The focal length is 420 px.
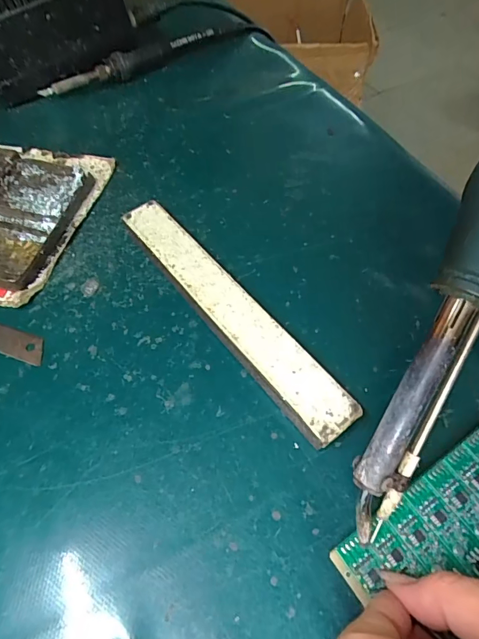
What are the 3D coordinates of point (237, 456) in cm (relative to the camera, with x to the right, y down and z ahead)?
(-0.1, 7.1, 21.9)

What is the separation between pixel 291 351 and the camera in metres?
0.229

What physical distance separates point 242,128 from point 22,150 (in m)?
0.188

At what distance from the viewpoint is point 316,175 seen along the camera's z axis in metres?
0.329

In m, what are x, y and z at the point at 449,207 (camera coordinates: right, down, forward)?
(0.146, -0.078, 0.295)

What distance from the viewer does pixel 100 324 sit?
267mm

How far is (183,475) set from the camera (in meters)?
0.216

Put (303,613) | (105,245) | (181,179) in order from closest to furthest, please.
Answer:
(303,613), (105,245), (181,179)

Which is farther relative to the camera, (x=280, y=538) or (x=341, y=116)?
(x=341, y=116)

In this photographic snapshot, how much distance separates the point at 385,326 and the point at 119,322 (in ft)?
0.537

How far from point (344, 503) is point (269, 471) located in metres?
0.039

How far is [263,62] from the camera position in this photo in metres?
0.440

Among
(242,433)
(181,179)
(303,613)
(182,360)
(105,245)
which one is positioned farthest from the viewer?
(181,179)

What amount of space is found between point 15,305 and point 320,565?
0.762 ft

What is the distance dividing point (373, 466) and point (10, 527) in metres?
0.174

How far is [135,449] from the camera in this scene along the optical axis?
0.735ft

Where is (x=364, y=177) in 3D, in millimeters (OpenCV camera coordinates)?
(95, -108, 324)

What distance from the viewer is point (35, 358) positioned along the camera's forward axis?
257 mm

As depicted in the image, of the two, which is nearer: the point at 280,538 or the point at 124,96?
the point at 280,538

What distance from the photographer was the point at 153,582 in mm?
192

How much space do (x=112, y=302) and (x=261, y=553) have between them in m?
0.171

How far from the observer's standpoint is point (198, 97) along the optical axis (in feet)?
1.286

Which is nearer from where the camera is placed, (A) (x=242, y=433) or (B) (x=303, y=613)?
(B) (x=303, y=613)
